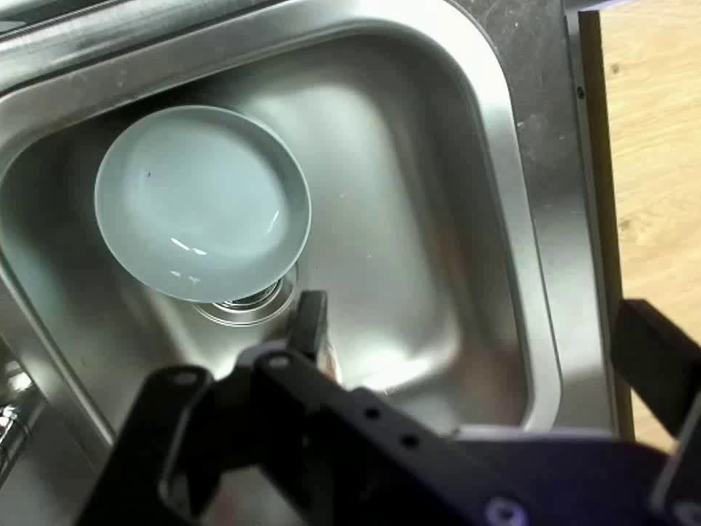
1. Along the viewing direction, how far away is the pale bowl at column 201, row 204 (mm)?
529
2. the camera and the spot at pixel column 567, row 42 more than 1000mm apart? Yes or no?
no
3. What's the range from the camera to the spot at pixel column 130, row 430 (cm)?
9.4
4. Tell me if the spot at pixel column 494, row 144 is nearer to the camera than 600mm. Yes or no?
yes
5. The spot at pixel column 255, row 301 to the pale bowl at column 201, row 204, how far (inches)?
4.5
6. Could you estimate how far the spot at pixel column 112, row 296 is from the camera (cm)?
54.5
